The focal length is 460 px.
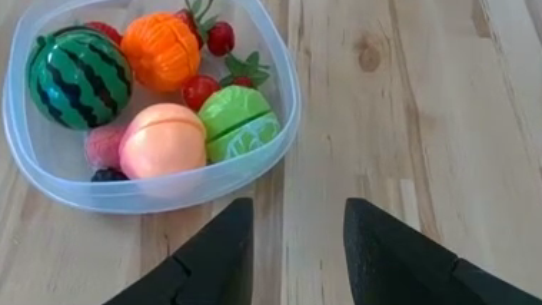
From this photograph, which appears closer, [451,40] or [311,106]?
[311,106]

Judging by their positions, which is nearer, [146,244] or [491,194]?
[146,244]

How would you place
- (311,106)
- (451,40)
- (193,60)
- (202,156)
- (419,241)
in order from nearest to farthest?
(419,241)
(202,156)
(193,60)
(311,106)
(451,40)

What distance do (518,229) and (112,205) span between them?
25.3 centimetres

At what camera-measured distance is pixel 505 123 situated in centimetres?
34.4

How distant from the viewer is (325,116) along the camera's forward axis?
0.33m

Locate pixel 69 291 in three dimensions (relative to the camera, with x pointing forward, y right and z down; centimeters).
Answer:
(25.3, -11.1, 7.6)

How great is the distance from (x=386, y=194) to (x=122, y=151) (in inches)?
6.63

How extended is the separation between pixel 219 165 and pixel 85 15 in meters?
0.20

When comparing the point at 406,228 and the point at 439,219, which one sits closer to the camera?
the point at 406,228

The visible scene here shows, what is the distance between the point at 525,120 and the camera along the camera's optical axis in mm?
348

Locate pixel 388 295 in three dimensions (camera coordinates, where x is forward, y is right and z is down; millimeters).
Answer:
(80, 20, 25)

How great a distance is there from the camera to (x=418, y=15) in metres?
0.40

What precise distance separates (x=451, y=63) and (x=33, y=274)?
0.33 metres

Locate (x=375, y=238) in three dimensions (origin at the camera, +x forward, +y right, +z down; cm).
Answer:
(8.5, 1.9, 1.6)

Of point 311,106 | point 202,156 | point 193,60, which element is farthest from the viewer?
point 311,106

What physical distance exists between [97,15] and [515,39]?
1.139 feet

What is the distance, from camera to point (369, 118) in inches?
13.17

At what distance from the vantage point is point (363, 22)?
385 millimetres

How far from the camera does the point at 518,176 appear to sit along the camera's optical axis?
1.053 feet

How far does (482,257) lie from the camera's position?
0.29 m

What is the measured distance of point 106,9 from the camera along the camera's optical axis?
364 millimetres

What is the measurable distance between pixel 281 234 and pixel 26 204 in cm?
15.4
